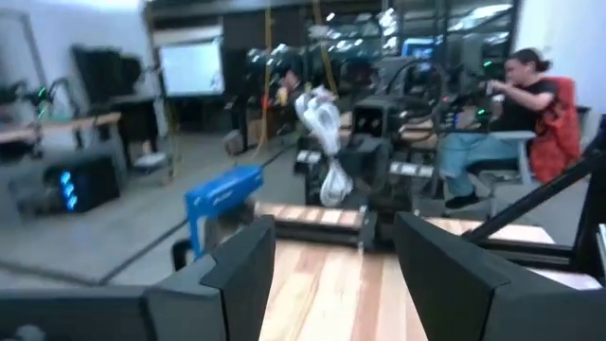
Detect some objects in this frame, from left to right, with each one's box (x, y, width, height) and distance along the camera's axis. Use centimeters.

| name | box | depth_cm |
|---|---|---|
| wooden desk | [0, 113, 121, 30] | 238.1 |
| black computer tower | [45, 155, 75, 58] | 274.8 |
| whiteboard | [160, 41, 64, 56] | 446.2 |
| blue clamp | [185, 166, 78, 94] | 58.5 |
| black monitor | [221, 46, 29, 50] | 426.0 |
| wooden desk | [260, 219, 294, 122] | 55.5 |
| office chair | [467, 106, 124, 112] | 209.2 |
| red jacket | [529, 77, 51, 106] | 194.7 |

